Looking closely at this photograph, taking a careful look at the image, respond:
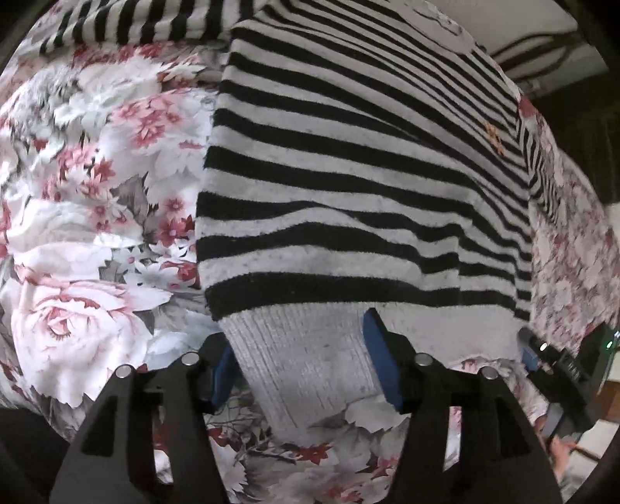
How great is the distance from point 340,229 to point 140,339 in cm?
12.3

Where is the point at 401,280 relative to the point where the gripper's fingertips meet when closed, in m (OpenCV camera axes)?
(0.064, -0.017, 0.020)

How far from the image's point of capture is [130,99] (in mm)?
110

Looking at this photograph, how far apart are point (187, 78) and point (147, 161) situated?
7.3cm

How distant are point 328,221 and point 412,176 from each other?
93 mm

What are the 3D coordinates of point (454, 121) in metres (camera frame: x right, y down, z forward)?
(0.164, -0.147, 0.196)

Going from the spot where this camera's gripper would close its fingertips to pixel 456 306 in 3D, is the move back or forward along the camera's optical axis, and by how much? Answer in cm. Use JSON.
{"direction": "forward", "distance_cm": 3.3}

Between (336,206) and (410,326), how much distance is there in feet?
0.301

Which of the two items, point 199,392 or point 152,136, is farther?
point 152,136

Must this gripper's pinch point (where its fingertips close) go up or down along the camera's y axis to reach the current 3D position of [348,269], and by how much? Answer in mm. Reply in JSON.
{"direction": "up", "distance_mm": 27}

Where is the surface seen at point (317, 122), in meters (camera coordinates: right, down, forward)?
(0.008, -0.094, 0.151)

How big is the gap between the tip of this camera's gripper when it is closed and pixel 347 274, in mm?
33

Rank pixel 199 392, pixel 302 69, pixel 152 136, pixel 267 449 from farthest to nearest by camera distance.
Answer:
pixel 302 69 > pixel 152 136 > pixel 267 449 > pixel 199 392

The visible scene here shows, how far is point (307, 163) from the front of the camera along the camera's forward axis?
5.87 inches

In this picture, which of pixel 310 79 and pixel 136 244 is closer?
pixel 136 244

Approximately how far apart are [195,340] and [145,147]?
11.9 centimetres

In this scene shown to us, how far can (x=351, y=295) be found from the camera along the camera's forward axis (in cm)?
12.7

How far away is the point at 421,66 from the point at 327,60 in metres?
0.135

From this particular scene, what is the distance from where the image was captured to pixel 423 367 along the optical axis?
2.78 inches

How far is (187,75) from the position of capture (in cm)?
12.3

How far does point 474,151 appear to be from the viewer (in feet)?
0.689

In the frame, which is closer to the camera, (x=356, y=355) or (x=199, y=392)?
(x=199, y=392)

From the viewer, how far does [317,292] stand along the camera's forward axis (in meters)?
0.119

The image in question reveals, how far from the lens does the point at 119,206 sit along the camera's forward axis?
117mm

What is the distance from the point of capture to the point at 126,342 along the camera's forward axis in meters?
0.076

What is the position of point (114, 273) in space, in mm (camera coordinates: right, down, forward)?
(-115, 11, 108)

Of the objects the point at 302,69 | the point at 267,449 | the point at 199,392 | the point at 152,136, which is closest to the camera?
the point at 199,392
